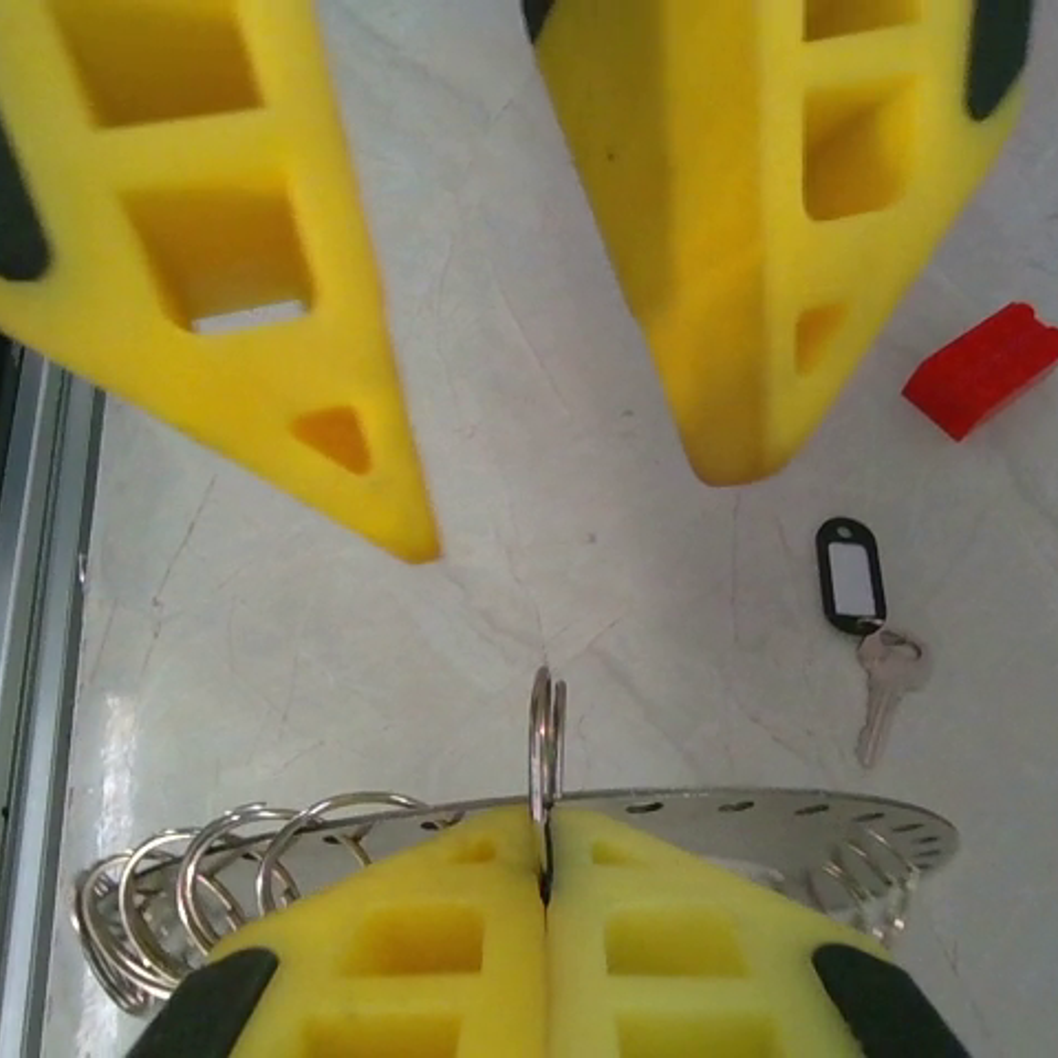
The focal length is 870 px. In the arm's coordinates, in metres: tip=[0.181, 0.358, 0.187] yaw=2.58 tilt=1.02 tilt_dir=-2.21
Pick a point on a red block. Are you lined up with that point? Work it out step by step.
Red block: at (986, 371)
Going straight down, the gripper lands at: (468, 985)
Offset right in the picture ~ 0.199 m
Offset up in the picture ~ 0.217 m
Picture right, in the arm's axes = (cos(yaw), sin(yaw)) = (cos(2.58), sin(2.58)) = (-0.846, 0.533)
Picture up, in the arm's axes = (-sin(yaw), cos(yaw)) = (-0.533, -0.846)
Move = offset right * picture right + offset up * picture up = 0.199 * (-0.846, 0.533) + 0.217 * (-0.533, -0.846) = (-0.284, -0.078) m
Target = tip + move = (0.181, 0.358) + (-0.284, -0.078) = (-0.103, 0.280) m
Distance to move = sqrt((-0.284)**2 + (-0.078)**2) = 0.295 m
Lined up (within 0.02 m)? 0.295 >= 0.02, so no
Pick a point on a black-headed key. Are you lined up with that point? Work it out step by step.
Black-headed key: at (851, 583)
Going straight down, the gripper lands at: (468, 985)
Offset right in the picture ~ 0.133 m
Offset up in the picture ~ 0.129 m
Picture right, in the arm's axes = (cos(yaw), sin(yaw)) = (cos(2.58), sin(2.58)) = (-0.846, 0.533)
Picture up, in the arm's axes = (-sin(yaw), cos(yaw)) = (-0.533, -0.846)
Move = offset right * picture right + offset up * picture up = 0.133 * (-0.846, 0.533) + 0.129 * (-0.533, -0.846) = (-0.181, -0.038) m
Target = tip + move = (0.181, 0.358) + (-0.181, -0.038) = (0.000, 0.320) m
Distance to move = sqrt((-0.181)**2 + (-0.038)**2) = 0.185 m
Lined up (within 0.02 m)? 0.185 >= 0.02, so no
